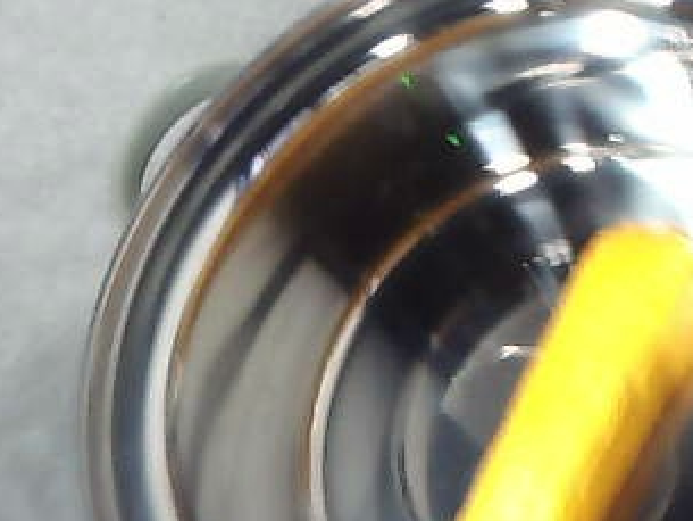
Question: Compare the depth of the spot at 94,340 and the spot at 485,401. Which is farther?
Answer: spot at 485,401

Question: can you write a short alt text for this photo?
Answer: a close-up from above of a shiny, round, reflective object with a blurry yellow thing in front of it on a grey surface.

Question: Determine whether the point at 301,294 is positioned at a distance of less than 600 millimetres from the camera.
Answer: Yep

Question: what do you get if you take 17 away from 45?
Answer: 45 minus 17 is 28.

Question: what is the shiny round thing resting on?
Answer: it looks like it's resting on a plain grey surface.

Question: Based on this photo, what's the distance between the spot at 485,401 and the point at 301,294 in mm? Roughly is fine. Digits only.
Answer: 75

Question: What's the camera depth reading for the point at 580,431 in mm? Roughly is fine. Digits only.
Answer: 270

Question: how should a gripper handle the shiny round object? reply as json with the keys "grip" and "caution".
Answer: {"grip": "hold it gently but firmly by the outer edge", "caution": "the smooth surface could slip, and its reflections may confuse the camera"}

